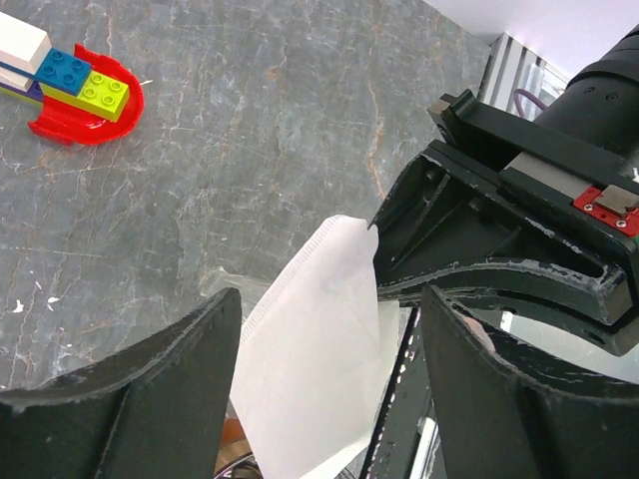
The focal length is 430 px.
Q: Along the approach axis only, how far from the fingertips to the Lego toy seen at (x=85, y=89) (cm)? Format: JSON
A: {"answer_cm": 26.4}
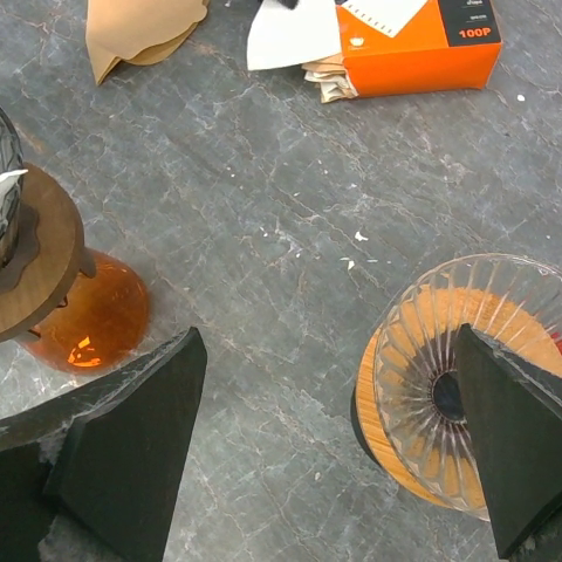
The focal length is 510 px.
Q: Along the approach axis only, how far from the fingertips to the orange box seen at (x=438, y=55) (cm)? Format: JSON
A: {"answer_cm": 32.2}
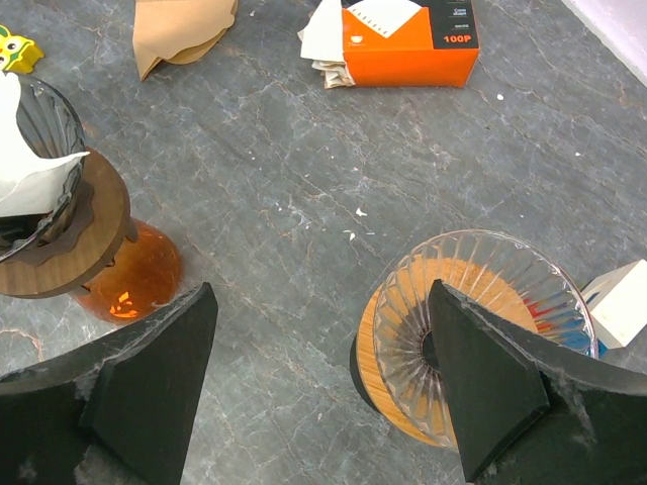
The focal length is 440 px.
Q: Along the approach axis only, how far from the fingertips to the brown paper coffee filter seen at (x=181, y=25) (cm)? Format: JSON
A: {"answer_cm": 40.3}
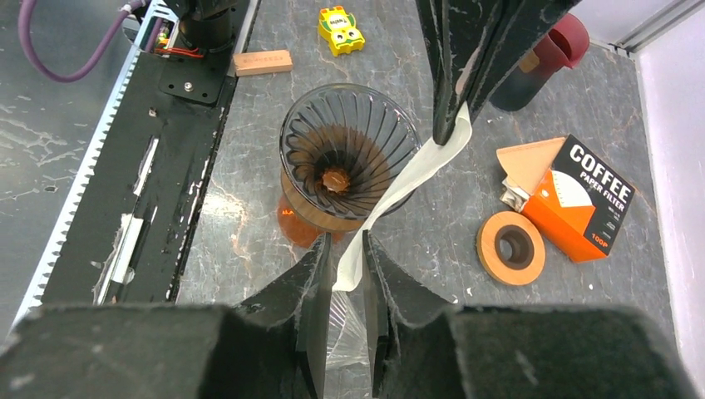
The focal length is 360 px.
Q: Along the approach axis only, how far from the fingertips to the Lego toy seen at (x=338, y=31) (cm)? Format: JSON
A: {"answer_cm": 43.4}
